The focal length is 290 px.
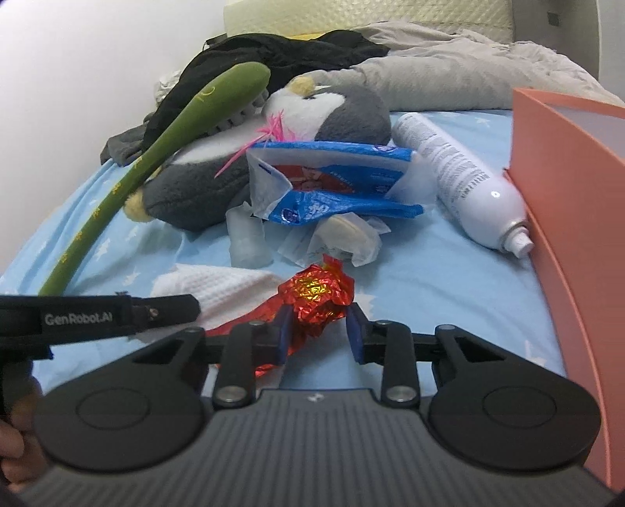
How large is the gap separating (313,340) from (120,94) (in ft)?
5.766

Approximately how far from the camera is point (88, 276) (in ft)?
0.945

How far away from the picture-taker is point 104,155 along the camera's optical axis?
0.794m

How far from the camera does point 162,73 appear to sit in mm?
1435

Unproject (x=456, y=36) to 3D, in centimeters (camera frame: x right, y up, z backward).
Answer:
(48.1, 71.2, -73.5)

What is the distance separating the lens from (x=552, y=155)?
143 millimetres

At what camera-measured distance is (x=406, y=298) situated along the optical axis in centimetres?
19.3

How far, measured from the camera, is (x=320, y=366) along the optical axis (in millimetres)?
166

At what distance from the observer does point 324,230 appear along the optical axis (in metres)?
0.219

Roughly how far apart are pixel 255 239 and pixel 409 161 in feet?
0.473

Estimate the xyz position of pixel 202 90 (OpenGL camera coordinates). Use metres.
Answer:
(-0.125, 0.165, -0.268)

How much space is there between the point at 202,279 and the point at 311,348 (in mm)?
84

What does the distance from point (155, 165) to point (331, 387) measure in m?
0.270

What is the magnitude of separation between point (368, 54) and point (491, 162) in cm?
48.2

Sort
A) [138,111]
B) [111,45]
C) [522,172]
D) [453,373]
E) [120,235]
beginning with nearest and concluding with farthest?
[453,373] → [522,172] → [120,235] → [111,45] → [138,111]

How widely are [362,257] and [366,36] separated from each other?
87.7 centimetres

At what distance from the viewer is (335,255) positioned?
0.224 m

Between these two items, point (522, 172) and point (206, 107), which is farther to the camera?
point (206, 107)

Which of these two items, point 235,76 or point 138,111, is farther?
point 138,111

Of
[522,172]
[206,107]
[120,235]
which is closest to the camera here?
[522,172]

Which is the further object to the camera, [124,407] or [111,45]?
[111,45]

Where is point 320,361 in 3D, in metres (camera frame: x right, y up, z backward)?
(0.002, -0.075, -0.169)

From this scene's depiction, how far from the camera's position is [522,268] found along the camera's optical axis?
0.183m
